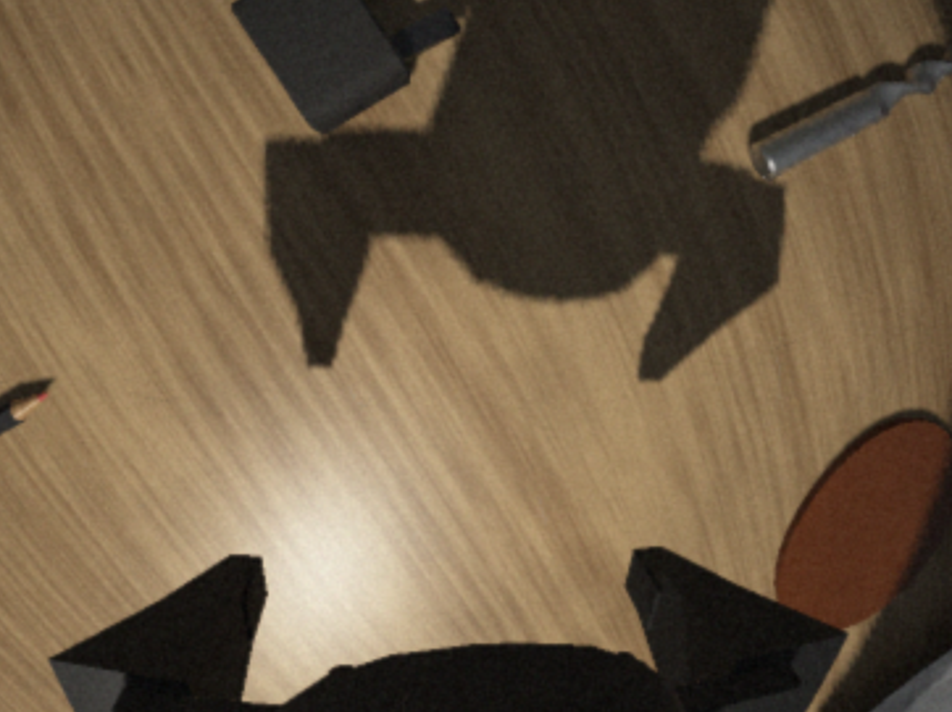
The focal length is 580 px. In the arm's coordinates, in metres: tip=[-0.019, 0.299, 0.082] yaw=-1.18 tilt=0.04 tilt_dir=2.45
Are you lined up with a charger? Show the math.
Charger: at (335, 32)
Going straight down, the gripper lands at: (445, 477)
Error right in the image: about -0.024 m
Error up in the image: about 0.112 m
Image right, in the arm's axes = (cos(yaw), sin(yaw)) = (cos(-1.18), sin(-1.18)) = (0.381, -0.925)
Image up, in the arm's axes = (-sin(yaw), cos(yaw)) = (0.925, 0.381)
Move = error right * image right + error up * image up = -0.024 * (0.381, -0.925) + 0.112 * (0.925, 0.381) = (0.094, 0.065) m
Goal = tip + move = (-0.019, 0.299) + (0.094, 0.065) = (0.075, 0.364) m
Distance to move = sqrt(0.094^2 + 0.065^2) = 0.114 m
Lined up (within 0.02 m)? 0.114 >= 0.02, so no
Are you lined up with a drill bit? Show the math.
Drill bit: at (850, 116)
Going straight down, the gripper lands at: (445, 477)
Error right in the image: about 0.106 m
Error up in the image: about 0.108 m
Image right, in the arm's axes = (cos(yaw), sin(yaw)) = (cos(-1.18), sin(-1.18)) = (0.381, -0.925)
Image up, in the arm's axes = (-sin(yaw), cos(yaw)) = (0.925, 0.381)
Move = error right * image right + error up * image up = 0.106 * (0.381, -0.925) + 0.108 * (0.925, 0.381) = (0.140, -0.057) m
Goal = tip + move = (-0.019, 0.299) + (0.140, -0.057) = (0.121, 0.242) m
Distance to move = sqrt(0.140^2 + (-0.057)^2) = 0.151 m
Lined up (within 0.02 m)? 0.151 >= 0.02, so no
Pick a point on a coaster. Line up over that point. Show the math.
Coaster: at (869, 524)
Going straight down, the gripper lands at: (445, 477)
Error right in the image: about 0.156 m
Error up in the image: about -0.022 m
Image right, in the arm's axes = (cos(yaw), sin(yaw)) = (cos(-1.18), sin(-1.18)) = (0.381, -0.925)
Image up, in the arm's axes = (-sin(yaw), cos(yaw)) = (0.925, 0.381)
Move = error right * image right + error up * image up = 0.156 * (0.381, -0.925) + (-0.022) * (0.925, 0.381) = (0.039, -0.153) m
Goal = tip + move = (-0.019, 0.299) + (0.039, -0.153) = (0.020, 0.146) m
Distance to move = sqrt(0.039^2 + (-0.153)^2) = 0.158 m
Lined up before the move (within 0.02 m)? 0.158 >= 0.02, so no
